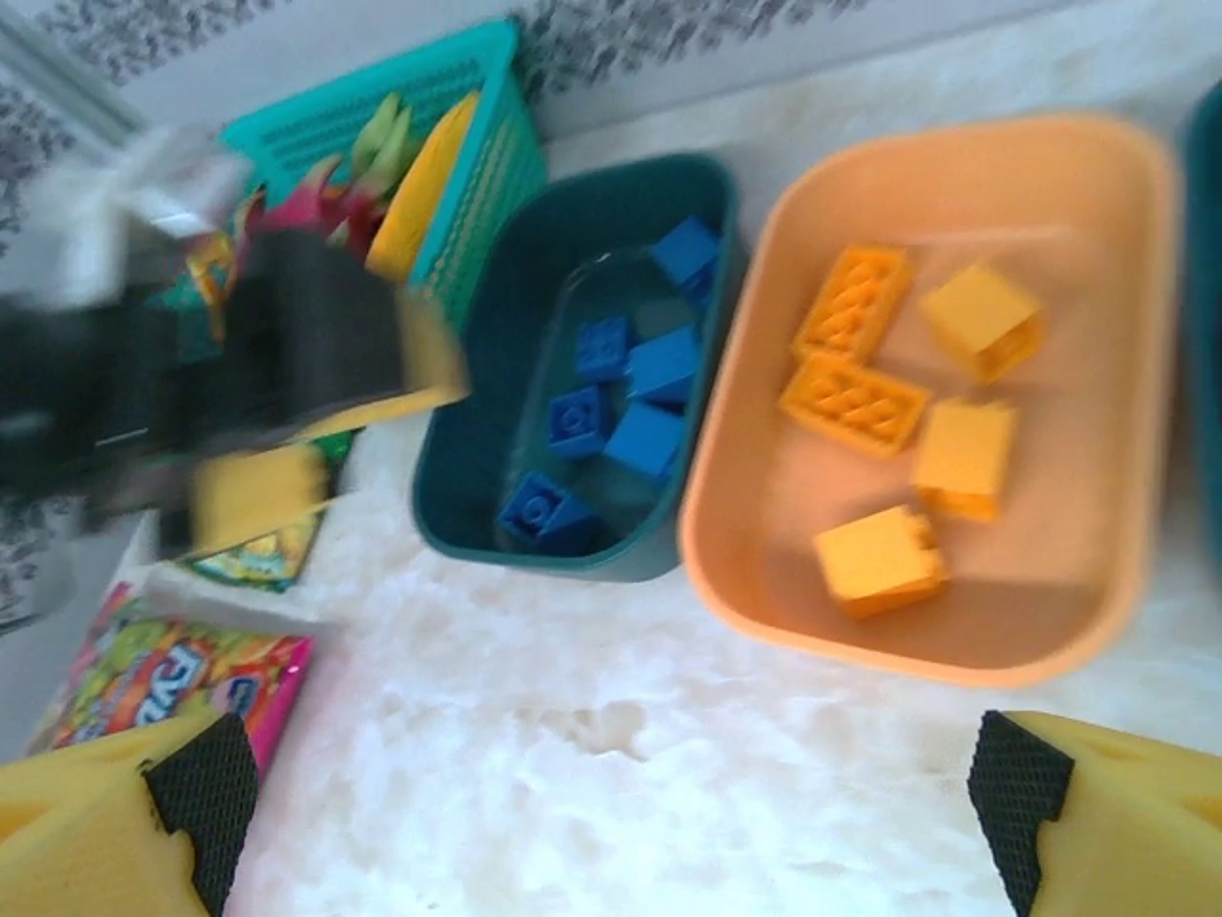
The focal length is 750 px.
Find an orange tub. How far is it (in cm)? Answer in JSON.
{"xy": [1066, 201], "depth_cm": 34.0}
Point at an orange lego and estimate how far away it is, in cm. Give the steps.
Pixel: (842, 400)
Edge pixels: (791, 381), (914, 427)
Span in the image = √((914 − 791)² + (427 − 381)²) = 131 px
Physical span ≈ 6.4 cm
Distance from the camera = focal length × physical span ÷ span in the image = 750 × 6.4 ÷ 131 = 36.6 cm
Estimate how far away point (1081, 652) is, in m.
0.231
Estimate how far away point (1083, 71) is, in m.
0.393
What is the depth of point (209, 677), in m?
0.468
